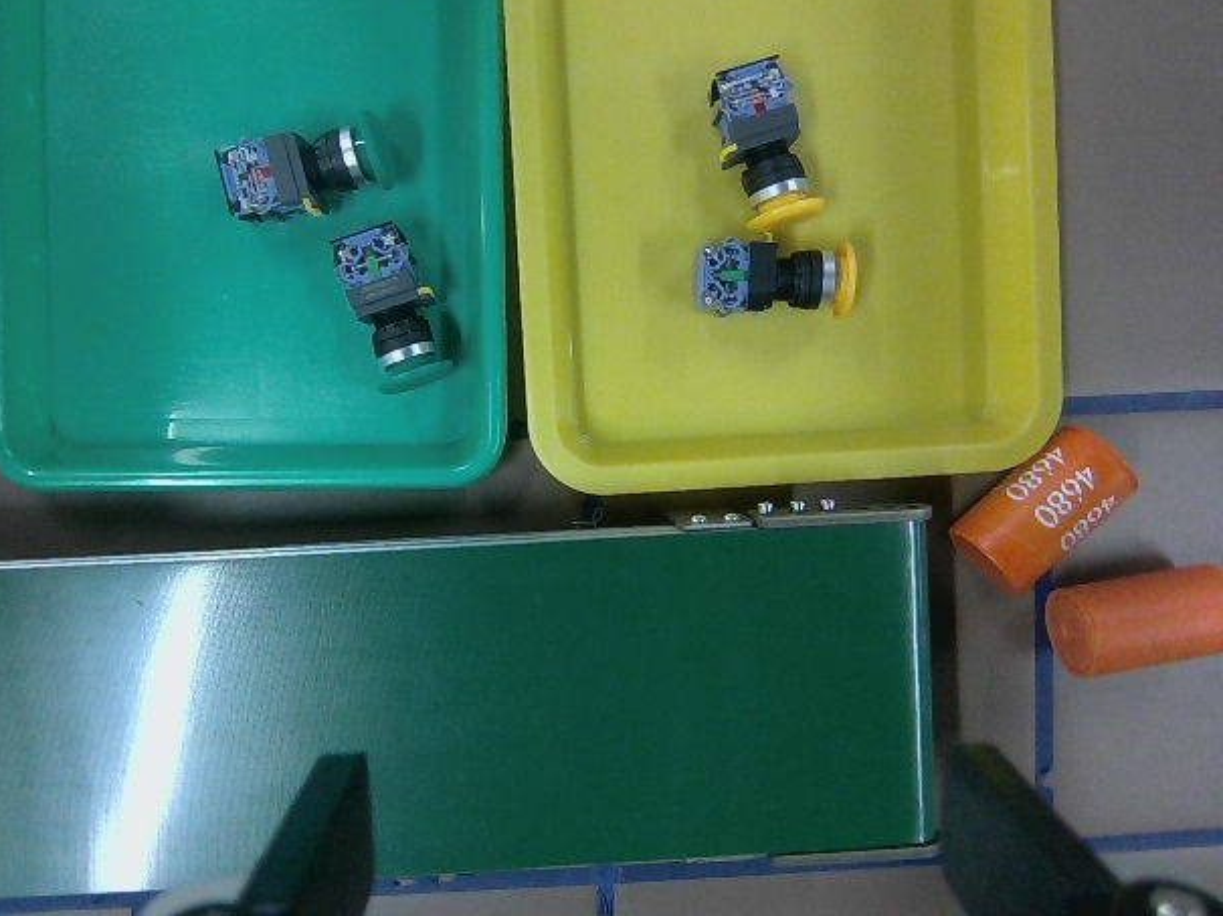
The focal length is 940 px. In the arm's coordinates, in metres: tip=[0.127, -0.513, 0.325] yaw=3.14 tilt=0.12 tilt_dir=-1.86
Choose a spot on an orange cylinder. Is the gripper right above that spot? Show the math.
Orange cylinder: pixel (1068, 490)
Going straight down, the gripper lands at: (590, 564)
Error right in the picture ≈ 0.242 m
Error up in the picture ≈ 0.023 m
Picture right, in the arm's axes = (cos(yaw), sin(yaw)) = (cos(3.14), sin(3.14)) = (-1.000, 0.002)
Picture up, in the arm's axes = (-sin(yaw), cos(yaw)) = (-0.002, -1.000)
Move = error right * picture right + error up * picture up = 0.242 * (-1.000, 0.002) + 0.023 * (-0.002, -1.000) = (-0.242, -0.023) m
Target = tip + move = (0.127, -0.513) + (-0.242, -0.023) = (-0.115, -0.536) m
Distance to move = sqrt((-0.242)^2 + (-0.023)^2) = 0.243 m
Lined up (within 0.02 m)? 0.243 >= 0.02, so no
